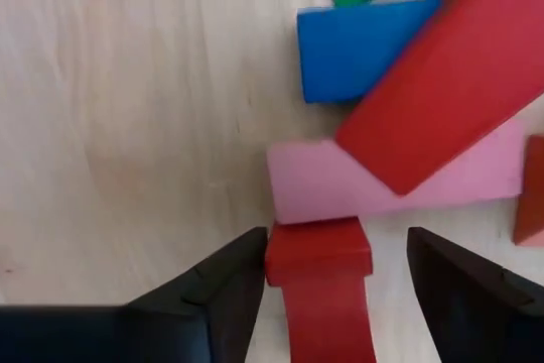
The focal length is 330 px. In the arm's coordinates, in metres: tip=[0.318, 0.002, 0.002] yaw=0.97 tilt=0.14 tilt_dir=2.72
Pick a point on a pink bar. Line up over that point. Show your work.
Pink bar: pixel (323, 187)
Spot straight below the gripper: (337, 238)
Offset right in the image ≈ -0.006 m
Offset up in the image ≈ 0.020 m
Image right, in the arm's axes = (cos(yaw), sin(yaw)) = (cos(0.97), sin(0.97)) = (0.565, 0.825)
Image up, in the arm's axes = (-sin(yaw), cos(yaw)) = (-0.825, 0.565)
Move = offset right · image right + offset up · image up = -0.006 · (0.565, 0.825) + 0.020 · (-0.825, 0.565) = (-0.020, 0.006) m
New position = tip + move = (0.318, 0.002) + (-0.020, 0.006) = (0.298, 0.008) m
Distance to move = √((-0.020)² + 0.006²) = 0.021 m
Lined up already (within 0.02 m)? 0.021 ≥ 0.02, so no
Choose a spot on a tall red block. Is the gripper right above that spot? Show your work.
Tall red block: pixel (499, 48)
Spot straight below the gripper: (337, 238)
Offset right in the image ≈ 0.032 m
Offset up in the image ≈ 0.056 m
Image right, in the arm's axes = (cos(yaw), sin(yaw)) = (cos(0.97), sin(0.97)) = (0.565, 0.825)
Image up, in the arm's axes = (-sin(yaw), cos(yaw)) = (-0.825, 0.565)
Move = offset right · image right + offset up · image up = 0.032 · (0.565, 0.825) + 0.056 · (-0.825, 0.565) = (-0.028, 0.058) m
New position = tip + move = (0.318, 0.002) + (-0.028, 0.058) = (0.290, 0.060) m
Distance to move = √((-0.028)² + 0.058²) = 0.064 m
Lined up (within 0.02 m)? 0.064 ≥ 0.02, so no
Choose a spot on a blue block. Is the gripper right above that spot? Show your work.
Blue block: pixel (356, 36)
Spot straight below the gripper: (337, 238)
Offset right in the image ≈ 0.003 m
Offset up in the image ≈ 0.061 m
Image right, in the arm's axes = (cos(yaw), sin(yaw)) = (cos(0.97), sin(0.97)) = (0.565, 0.825)
Image up, in the arm's axes = (-sin(yaw), cos(yaw)) = (-0.825, 0.565)
Move = offset right · image right + offset up · image up = 0.003 · (0.565, 0.825) + 0.061 · (-0.825, 0.565) = (-0.049, 0.037) m
New position = tip + move = (0.318, 0.002) + (-0.049, 0.037) = (0.269, 0.039) m
Distance to move = √((-0.049)² + 0.037²) = 0.061 m
Lined up (within 0.02 m)? 0.061 ≥ 0.02, so no
